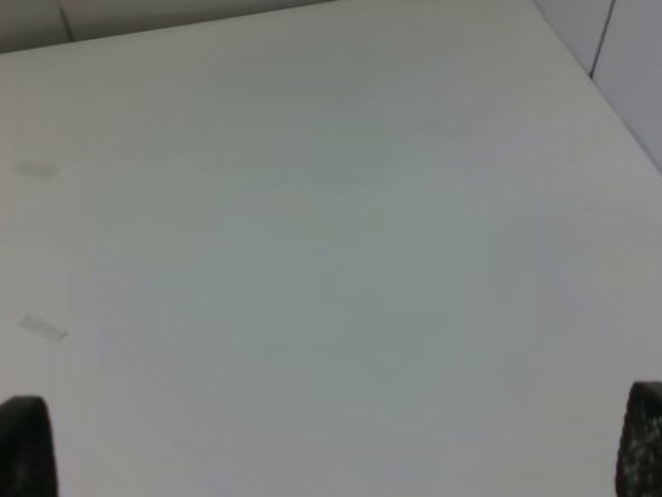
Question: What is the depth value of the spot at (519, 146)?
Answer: Close to 56.5 cm.

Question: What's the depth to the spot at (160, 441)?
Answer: About 40.7 cm from the camera.

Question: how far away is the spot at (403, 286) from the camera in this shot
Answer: Roughly 47.7 cm from the viewpoint.

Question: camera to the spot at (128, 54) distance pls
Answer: Depth: 65.1 cm.

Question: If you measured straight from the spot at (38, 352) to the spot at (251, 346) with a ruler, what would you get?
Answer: Straight line: 12.8 cm.

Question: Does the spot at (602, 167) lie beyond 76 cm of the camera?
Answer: No.

